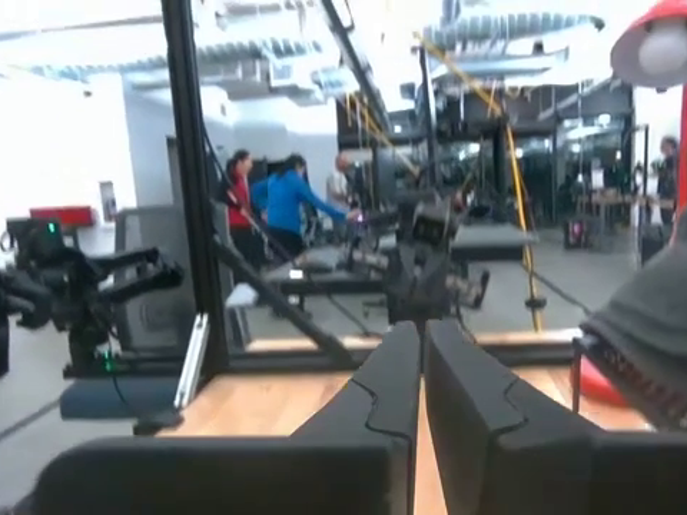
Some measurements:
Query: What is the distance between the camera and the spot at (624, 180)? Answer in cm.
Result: Roughly 466.5 centimeters from the viewpoint.
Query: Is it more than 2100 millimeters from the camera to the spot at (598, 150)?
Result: Yep
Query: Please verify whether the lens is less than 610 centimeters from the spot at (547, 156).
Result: Yep
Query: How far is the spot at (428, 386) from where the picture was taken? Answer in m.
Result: It's about 0.093 meters away.
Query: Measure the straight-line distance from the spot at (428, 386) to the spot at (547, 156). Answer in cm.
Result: Straight line: 529.9 centimeters.
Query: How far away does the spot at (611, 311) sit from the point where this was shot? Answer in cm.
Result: Maybe 37.5 centimeters.
